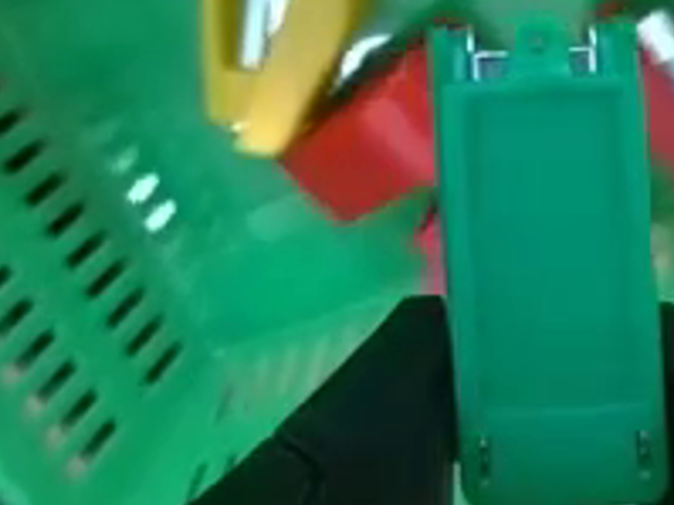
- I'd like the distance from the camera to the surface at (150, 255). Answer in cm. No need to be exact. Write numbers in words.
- twenty-three centimetres
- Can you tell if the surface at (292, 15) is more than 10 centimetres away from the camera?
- yep
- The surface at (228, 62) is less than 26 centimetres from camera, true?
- yep
